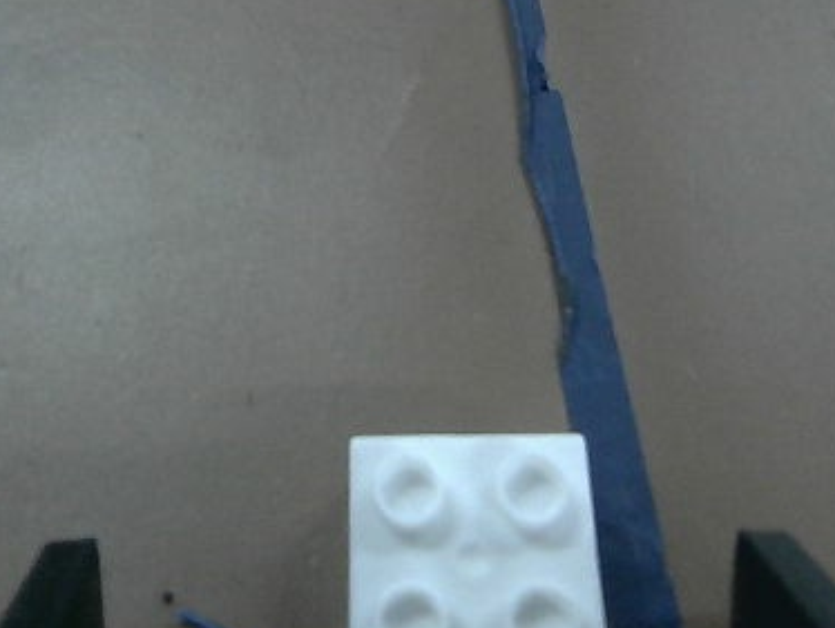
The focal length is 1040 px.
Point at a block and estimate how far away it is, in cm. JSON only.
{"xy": [476, 595], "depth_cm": 12.9}
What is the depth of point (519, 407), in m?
0.164
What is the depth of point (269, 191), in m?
0.187
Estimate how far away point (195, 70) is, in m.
0.201
